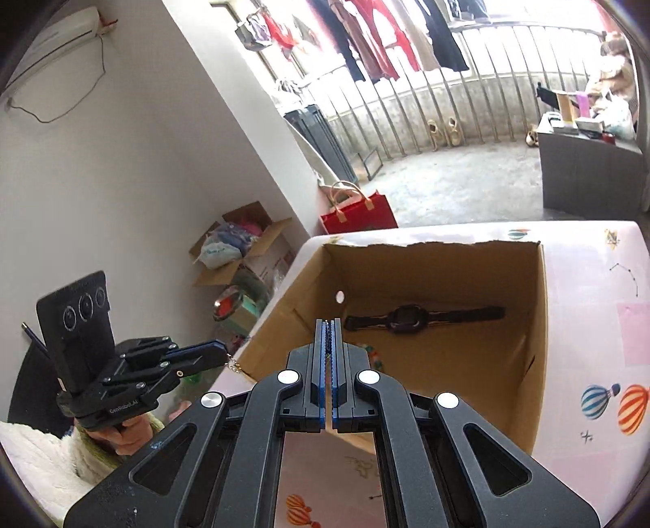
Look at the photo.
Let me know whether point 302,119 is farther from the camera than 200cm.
No.
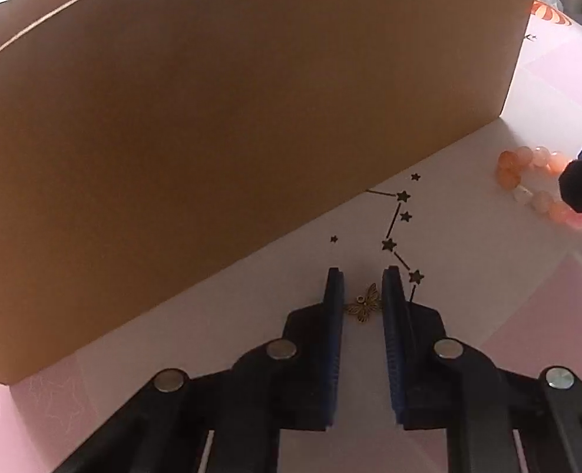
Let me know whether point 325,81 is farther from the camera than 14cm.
No.
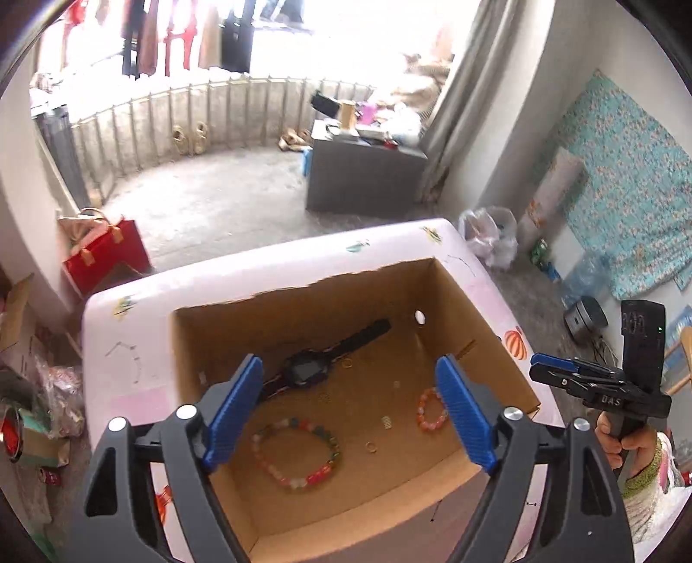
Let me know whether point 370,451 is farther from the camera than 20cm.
Yes.
